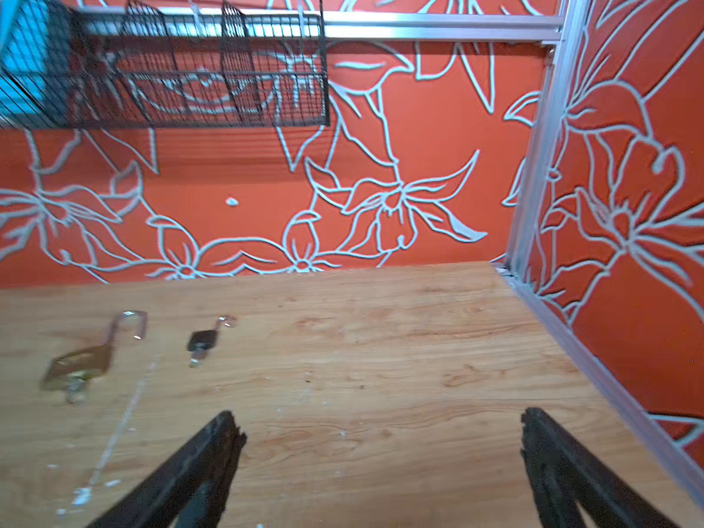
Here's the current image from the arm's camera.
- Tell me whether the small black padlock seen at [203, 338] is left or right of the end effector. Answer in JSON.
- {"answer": "left"}
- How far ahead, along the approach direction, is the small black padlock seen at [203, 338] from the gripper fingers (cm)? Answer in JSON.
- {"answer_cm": 27.0}
